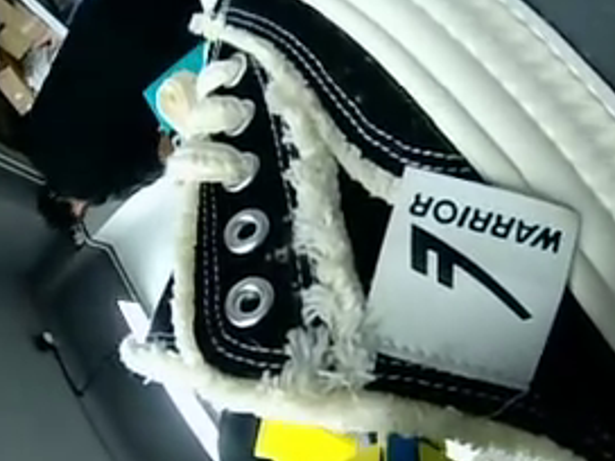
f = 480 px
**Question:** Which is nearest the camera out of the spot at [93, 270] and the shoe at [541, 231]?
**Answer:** the shoe at [541, 231]

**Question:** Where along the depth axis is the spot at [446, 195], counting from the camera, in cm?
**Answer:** 9.1 centimeters

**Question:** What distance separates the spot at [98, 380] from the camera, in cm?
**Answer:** 333.8 centimeters

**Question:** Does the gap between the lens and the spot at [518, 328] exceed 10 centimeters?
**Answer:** no

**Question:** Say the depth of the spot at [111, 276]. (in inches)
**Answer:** 142.9 inches

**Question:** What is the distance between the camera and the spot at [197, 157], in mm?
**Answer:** 127 millimeters

